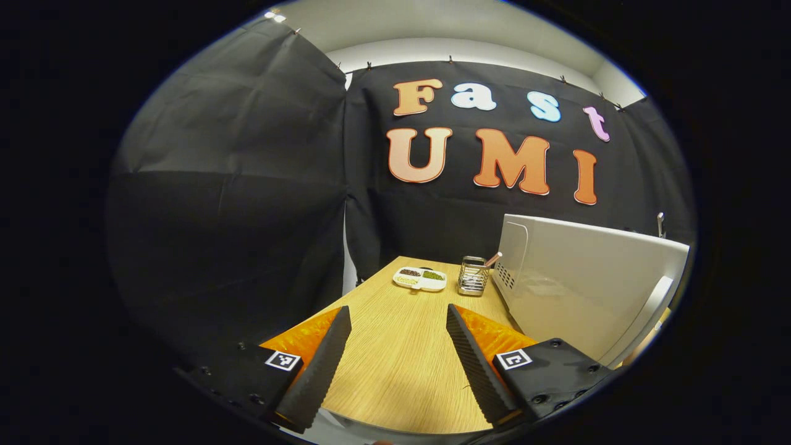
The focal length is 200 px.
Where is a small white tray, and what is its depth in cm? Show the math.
Position in the image: (424, 283)
Edges: (393, 275), (446, 283)
Size in pixels = sqrt((446 - 393)^2 + (283 - 275)^2) = 54 px
Physical size ≈ 14.9 cm
Distance = focal length * physical size / size in pixels = 200 * 14.9 / 54 = 55.2 cm
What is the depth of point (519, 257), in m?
0.375
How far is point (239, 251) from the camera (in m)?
0.482
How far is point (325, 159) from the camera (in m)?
0.874
